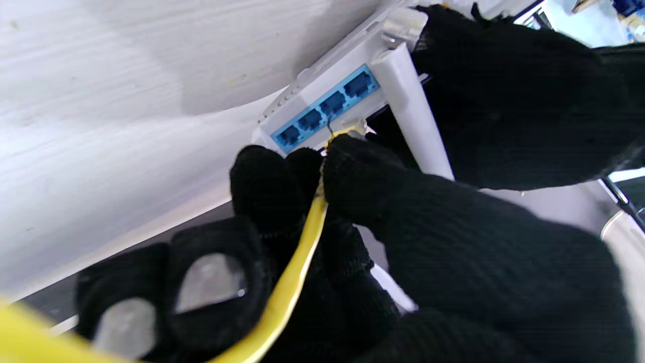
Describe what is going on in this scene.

Black-gloved hands are working at the back of a white router, holding the end of a yellow network cable near its row of blue ports. The router sits beside a pale, whitish surface. Part of the gripper shows at the lower left, with shiny metallic pads.

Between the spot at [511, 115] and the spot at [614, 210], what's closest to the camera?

the spot at [511, 115]

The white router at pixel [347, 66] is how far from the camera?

130 mm

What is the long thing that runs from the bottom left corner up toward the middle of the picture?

It is a yellow cable.

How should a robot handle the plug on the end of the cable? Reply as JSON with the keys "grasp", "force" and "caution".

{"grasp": "hold the plug by its sides, just behind the connector", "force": "gentle but firm", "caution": "line it up with the port before pushing, and do not bend the cable sharply or crush the locking clip"}

